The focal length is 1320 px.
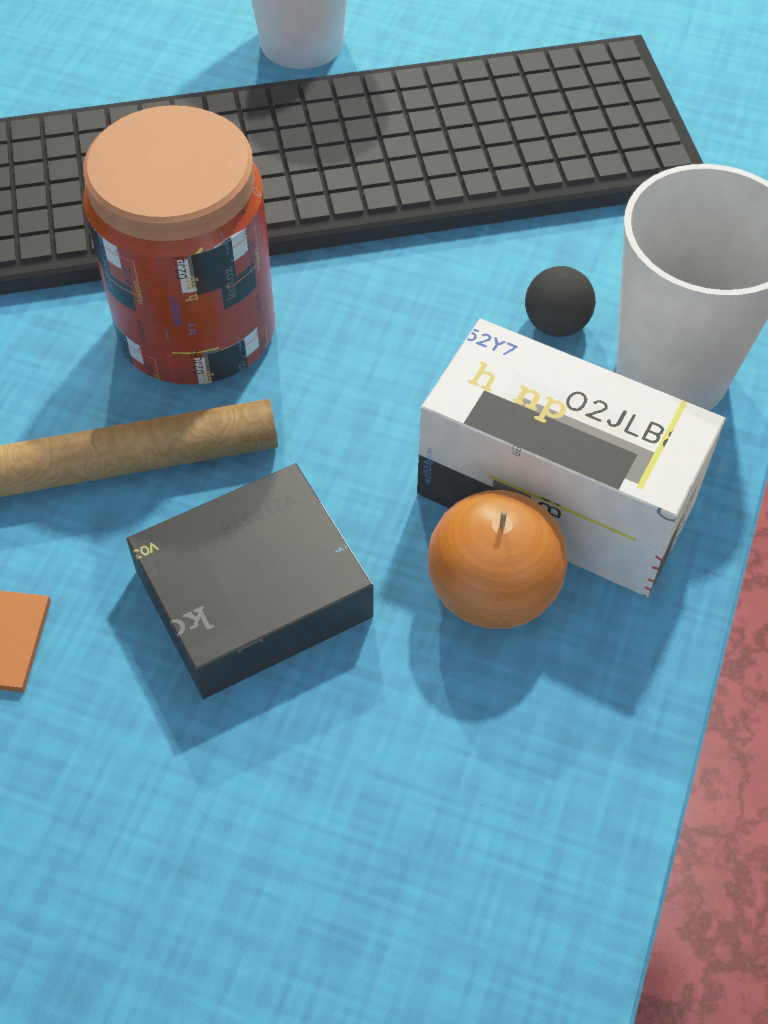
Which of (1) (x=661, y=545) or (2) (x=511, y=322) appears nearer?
(1) (x=661, y=545)

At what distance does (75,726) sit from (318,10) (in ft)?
1.479

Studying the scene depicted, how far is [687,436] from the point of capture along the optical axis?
22.83 inches

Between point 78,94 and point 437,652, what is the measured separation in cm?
43.3

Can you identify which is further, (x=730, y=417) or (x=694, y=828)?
(x=694, y=828)

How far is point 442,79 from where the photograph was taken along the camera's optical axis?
789 millimetres

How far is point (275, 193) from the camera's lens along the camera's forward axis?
2.416ft

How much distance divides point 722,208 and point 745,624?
100.7 cm

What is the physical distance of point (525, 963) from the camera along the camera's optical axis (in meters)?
0.526

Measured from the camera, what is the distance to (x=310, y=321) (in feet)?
2.322

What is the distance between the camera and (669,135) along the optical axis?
76.3cm

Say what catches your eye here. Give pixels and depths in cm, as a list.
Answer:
- cup [701,249]: 65.7 cm
- ball [560,301]: 67.4 cm

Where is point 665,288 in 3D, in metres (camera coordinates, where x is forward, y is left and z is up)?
(0.588, -0.125, 0.099)

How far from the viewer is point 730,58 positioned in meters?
0.827

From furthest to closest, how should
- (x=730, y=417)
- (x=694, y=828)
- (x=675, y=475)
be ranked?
(x=694, y=828), (x=730, y=417), (x=675, y=475)

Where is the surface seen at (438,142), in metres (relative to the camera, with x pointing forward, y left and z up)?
(0.759, -0.031, 0.212)

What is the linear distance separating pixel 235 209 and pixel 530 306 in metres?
0.169

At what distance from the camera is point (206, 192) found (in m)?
0.594
